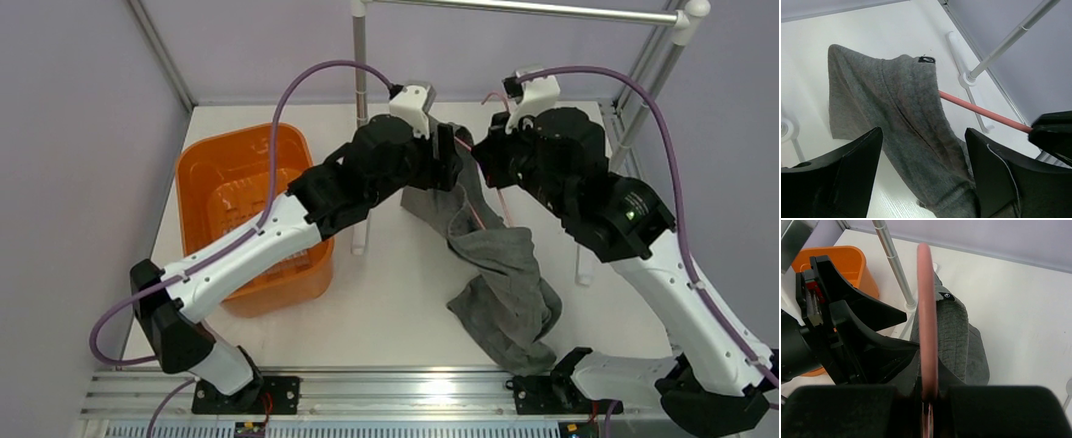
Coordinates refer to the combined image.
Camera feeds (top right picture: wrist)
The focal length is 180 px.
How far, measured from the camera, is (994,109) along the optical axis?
1.967 feet

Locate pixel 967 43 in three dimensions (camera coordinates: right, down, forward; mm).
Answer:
(153, -257, 674)

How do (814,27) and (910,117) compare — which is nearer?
(910,117)

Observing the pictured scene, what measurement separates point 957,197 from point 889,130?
0.090 meters

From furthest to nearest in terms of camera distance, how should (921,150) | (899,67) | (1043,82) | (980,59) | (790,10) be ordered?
(980,59) → (1043,82) → (790,10) → (921,150) → (899,67)

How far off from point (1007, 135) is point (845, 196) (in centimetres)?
58.8

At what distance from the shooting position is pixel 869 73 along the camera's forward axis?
0.468ft

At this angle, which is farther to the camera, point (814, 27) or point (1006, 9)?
point (1006, 9)

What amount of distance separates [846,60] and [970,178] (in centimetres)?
14.6

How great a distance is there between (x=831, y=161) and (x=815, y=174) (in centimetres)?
1.9

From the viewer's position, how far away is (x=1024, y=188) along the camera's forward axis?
0.211 feet

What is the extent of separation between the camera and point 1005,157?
0.281ft

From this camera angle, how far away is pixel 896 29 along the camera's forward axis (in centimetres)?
57.8

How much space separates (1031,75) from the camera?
1.955 ft

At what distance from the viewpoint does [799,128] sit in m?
0.396

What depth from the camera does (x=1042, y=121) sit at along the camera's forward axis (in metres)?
0.103

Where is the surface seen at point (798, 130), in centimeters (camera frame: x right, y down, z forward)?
(-28.8, 4.4, 39.4)

